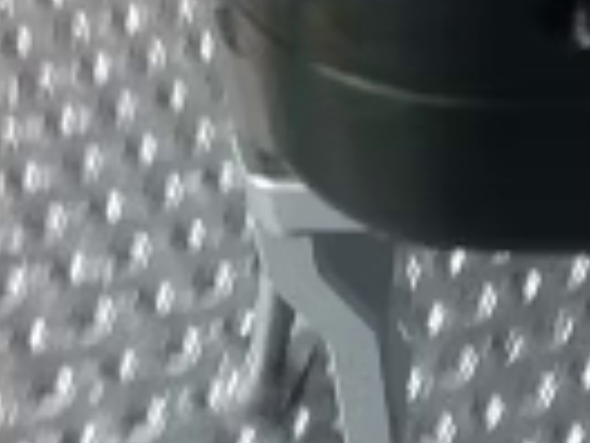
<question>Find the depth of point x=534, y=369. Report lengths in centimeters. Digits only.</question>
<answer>32.0</answer>
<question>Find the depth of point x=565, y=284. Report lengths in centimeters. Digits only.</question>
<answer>33.8</answer>
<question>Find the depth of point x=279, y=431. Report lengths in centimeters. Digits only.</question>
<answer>30.3</answer>
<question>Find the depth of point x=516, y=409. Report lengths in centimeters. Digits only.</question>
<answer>31.2</answer>
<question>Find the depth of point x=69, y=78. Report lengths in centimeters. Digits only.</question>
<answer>36.2</answer>
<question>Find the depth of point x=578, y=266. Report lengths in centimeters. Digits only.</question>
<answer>34.3</answer>
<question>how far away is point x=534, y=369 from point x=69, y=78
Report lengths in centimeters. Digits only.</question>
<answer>13.8</answer>
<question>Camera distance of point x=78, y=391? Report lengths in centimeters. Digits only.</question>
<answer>30.5</answer>
